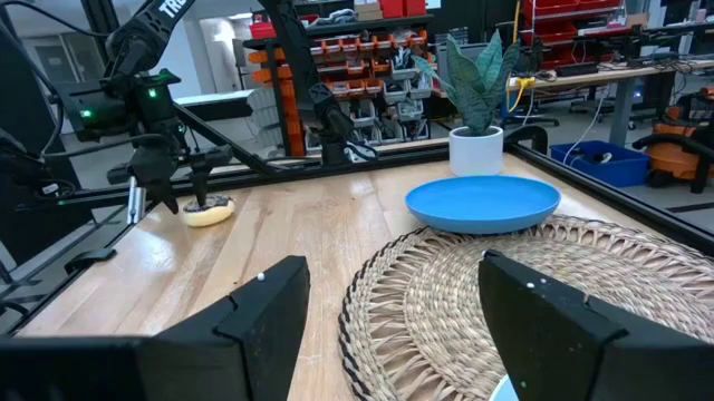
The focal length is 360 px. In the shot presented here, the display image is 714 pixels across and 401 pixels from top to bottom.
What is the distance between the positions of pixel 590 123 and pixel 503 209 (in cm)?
379.0

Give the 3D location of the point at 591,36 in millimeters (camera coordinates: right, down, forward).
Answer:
(2176, -1561, 3349)

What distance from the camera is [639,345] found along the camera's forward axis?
0.05 metres

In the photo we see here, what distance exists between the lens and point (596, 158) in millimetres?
2603

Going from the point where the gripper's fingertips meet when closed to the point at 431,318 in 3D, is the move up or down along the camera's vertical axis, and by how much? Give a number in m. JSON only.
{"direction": "down", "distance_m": 0.084}

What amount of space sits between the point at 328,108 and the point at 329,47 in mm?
1666

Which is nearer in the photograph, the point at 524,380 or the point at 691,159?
the point at 524,380

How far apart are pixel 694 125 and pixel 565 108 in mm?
2182

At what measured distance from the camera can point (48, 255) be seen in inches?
109.47

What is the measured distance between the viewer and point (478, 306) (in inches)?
12.90

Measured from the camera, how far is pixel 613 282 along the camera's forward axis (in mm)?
340

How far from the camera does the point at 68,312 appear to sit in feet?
1.31

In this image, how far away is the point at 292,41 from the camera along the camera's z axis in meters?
0.63

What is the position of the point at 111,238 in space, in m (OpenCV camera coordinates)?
(-0.401, 0.058, 0.579)

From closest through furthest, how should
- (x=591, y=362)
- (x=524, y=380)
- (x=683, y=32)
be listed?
(x=591, y=362), (x=524, y=380), (x=683, y=32)

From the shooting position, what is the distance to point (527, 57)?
2729 millimetres

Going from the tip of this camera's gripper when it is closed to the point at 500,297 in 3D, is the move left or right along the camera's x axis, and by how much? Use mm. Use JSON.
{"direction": "right", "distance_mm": 25}

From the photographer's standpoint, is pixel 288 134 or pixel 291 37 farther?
pixel 288 134

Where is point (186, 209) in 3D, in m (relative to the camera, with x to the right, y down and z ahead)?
(-0.278, 0.011, 0.581)

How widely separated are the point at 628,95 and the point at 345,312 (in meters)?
3.18

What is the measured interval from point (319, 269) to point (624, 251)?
0.34 metres

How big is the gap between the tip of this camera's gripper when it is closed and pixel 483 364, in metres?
0.21

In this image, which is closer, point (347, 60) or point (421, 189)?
point (421, 189)

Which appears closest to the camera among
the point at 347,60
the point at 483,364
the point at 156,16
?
the point at 483,364

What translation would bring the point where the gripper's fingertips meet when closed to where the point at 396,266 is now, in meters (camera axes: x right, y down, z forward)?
(0.031, 0.053, 0.296)

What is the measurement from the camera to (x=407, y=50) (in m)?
2.12

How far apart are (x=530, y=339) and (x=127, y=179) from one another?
2.014ft
